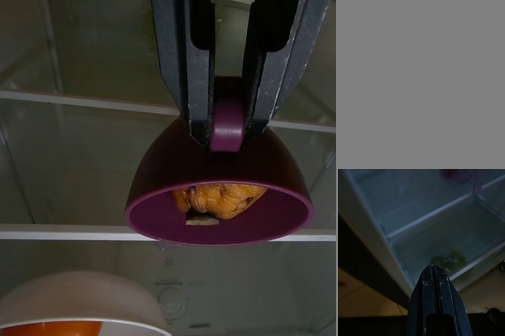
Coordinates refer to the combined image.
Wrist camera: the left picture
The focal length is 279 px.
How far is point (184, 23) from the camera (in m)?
0.06
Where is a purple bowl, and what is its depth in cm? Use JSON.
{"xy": [217, 168], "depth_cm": 10.8}
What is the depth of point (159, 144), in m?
0.14
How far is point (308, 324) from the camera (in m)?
0.44
